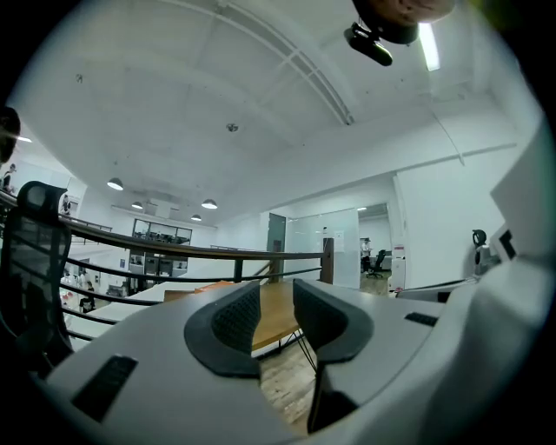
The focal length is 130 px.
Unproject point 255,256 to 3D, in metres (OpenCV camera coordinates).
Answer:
(-0.164, 0.316, 1.066)

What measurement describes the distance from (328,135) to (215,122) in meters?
2.361

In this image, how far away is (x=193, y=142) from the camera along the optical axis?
267.3 cm

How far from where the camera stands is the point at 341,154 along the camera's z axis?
81.83 inches

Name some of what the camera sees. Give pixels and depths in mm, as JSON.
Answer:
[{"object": "table", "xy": [276, 320], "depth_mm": 480}]

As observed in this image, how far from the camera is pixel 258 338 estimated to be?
0.340m

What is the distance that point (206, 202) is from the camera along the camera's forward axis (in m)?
3.692

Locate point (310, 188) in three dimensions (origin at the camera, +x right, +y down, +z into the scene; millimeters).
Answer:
(687, -610, 2471)

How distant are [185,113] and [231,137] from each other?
3.736 ft

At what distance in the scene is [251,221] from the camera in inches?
181.57

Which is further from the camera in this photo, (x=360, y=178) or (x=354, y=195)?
(x=354, y=195)

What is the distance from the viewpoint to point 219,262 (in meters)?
2.290

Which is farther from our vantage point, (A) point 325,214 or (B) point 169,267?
(B) point 169,267

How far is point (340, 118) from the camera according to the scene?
1.856 metres

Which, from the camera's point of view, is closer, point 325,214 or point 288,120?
point 288,120

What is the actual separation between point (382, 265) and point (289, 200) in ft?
16.863

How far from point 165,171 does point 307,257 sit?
16.605 feet

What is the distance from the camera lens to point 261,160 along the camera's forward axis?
3497 mm
